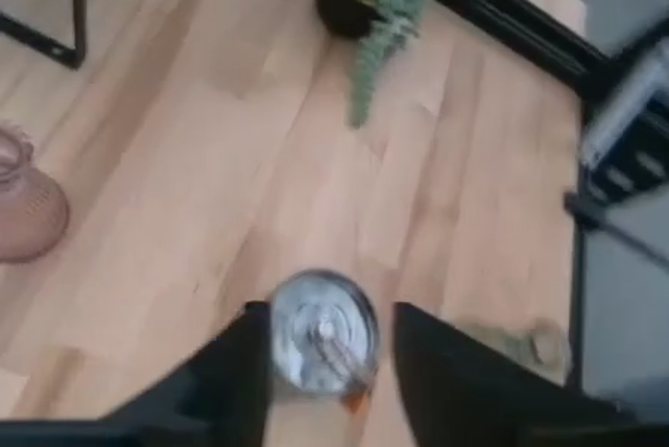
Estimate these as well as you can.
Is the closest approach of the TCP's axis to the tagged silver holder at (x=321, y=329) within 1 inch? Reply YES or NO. NO
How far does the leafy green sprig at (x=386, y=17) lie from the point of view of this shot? approx. 18 inches
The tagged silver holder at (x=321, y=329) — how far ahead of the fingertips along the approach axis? approx. 6 inches
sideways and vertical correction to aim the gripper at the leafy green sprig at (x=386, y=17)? right 3 inches and up 4 inches
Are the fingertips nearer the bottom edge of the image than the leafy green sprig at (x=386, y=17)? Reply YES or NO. YES
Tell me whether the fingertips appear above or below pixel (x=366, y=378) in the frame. above
